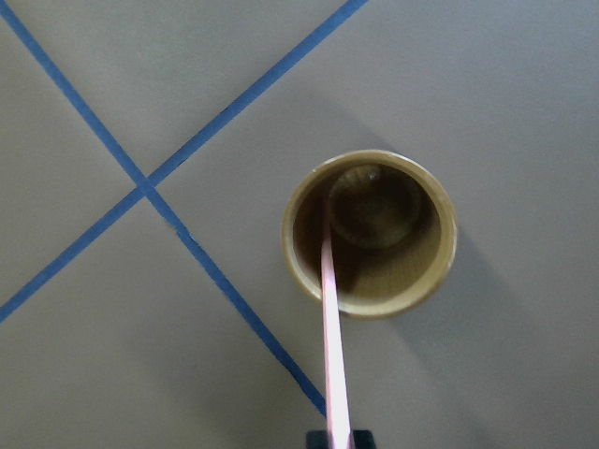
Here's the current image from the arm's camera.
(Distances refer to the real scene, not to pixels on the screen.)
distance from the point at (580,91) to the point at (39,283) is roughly 45.0 cm
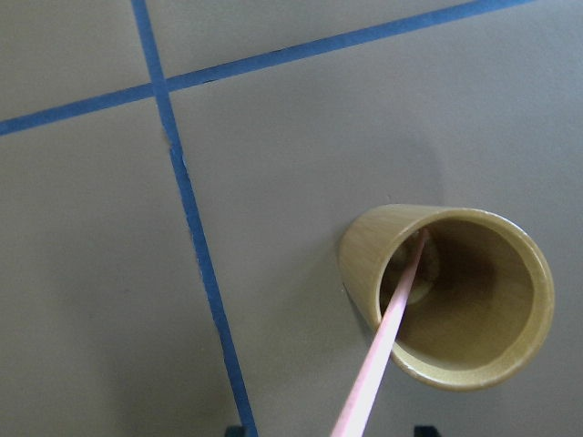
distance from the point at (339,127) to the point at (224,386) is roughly 21.2 cm
